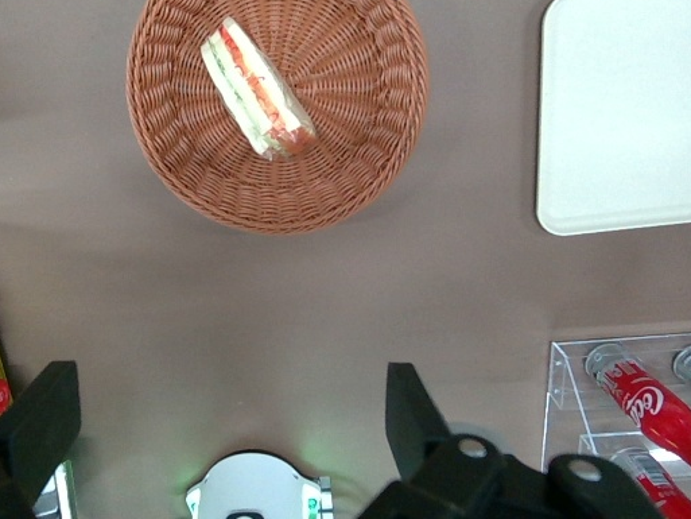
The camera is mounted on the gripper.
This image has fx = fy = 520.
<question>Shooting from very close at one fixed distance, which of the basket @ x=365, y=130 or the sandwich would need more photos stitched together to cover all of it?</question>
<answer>the basket</answer>
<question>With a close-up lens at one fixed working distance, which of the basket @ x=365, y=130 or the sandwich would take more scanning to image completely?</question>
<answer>the basket</answer>
